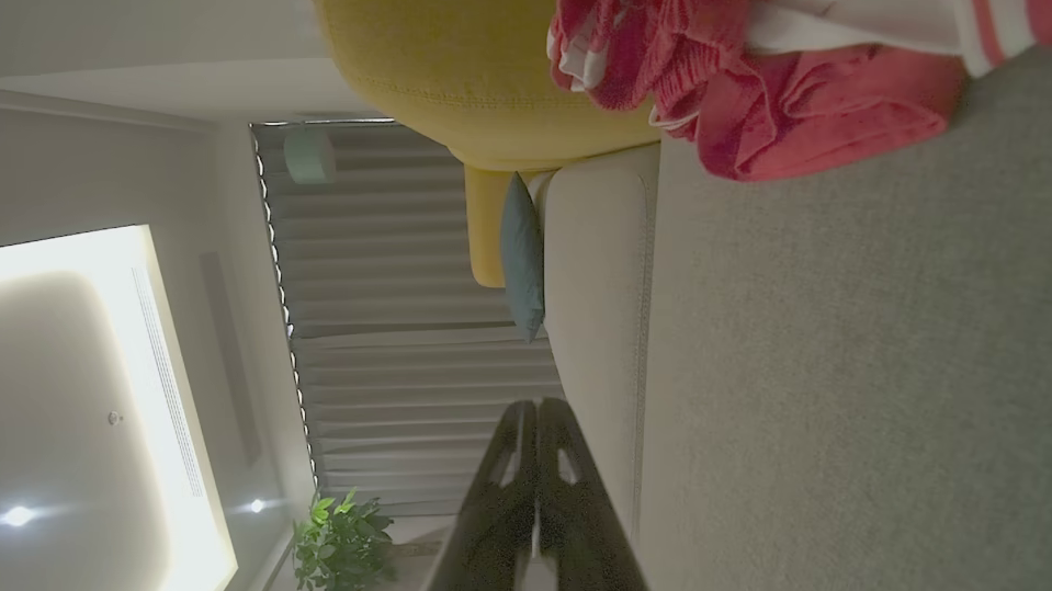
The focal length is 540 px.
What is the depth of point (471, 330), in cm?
403.1
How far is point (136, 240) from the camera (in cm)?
275.7
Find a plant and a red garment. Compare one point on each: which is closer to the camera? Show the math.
Plant: at (339, 540), depth ~ 357.5 cm
Red garment: at (792, 114), depth ~ 18.6 cm
Compare the depths: 18.6 < 357.5
Closer: red garment
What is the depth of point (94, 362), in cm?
247.9
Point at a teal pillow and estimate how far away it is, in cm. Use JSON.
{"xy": [519, 240], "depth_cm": 178.6}
